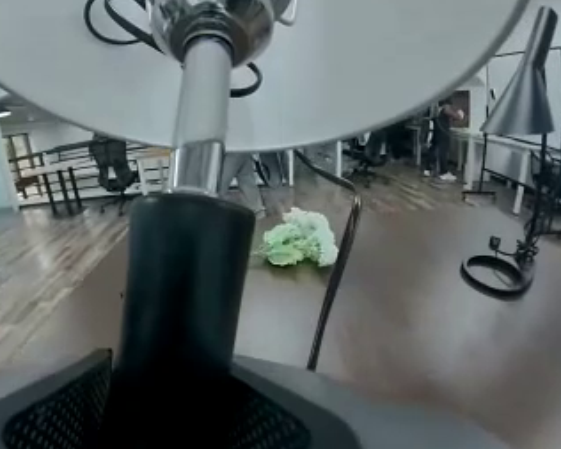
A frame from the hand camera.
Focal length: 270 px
Tell me the distance from the viewpoint to point column 235, row 110.

15.0 cm

Is distance camera to the black stem at column 180, row 291 smaller than 10 cm? Return a boolean.

true

Taking depth into account, what's the distance between the black stem at column 180, row 291 and point column 263, row 70?

13.2 cm

Could you estimate how far point column 263, row 70 is from the camera?

14.4 cm

